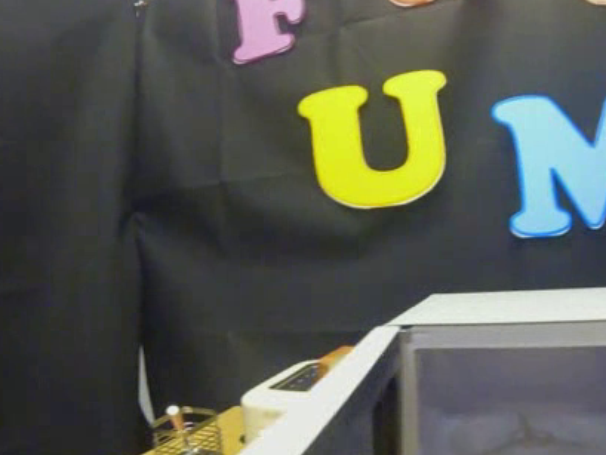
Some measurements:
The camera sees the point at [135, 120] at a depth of 1127 millimeters.
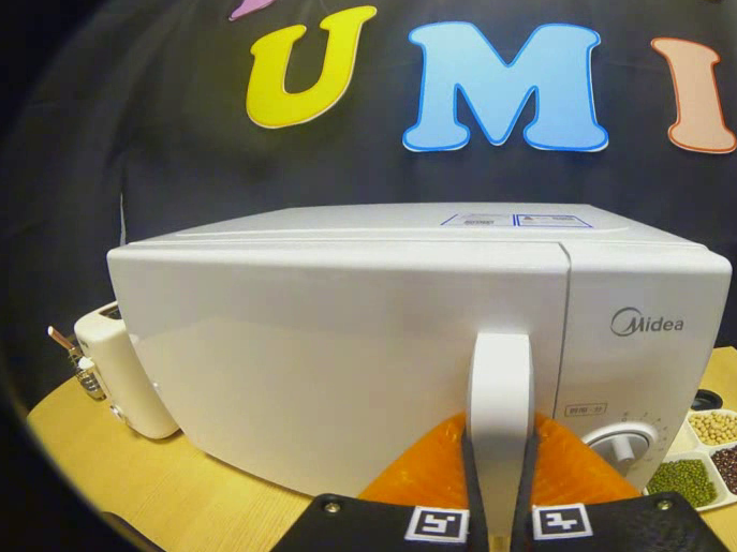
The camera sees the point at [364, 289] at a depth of 135 millimeters.
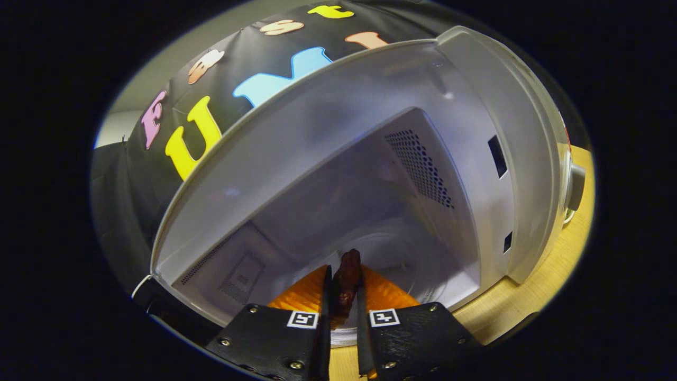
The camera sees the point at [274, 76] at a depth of 370 millimeters.
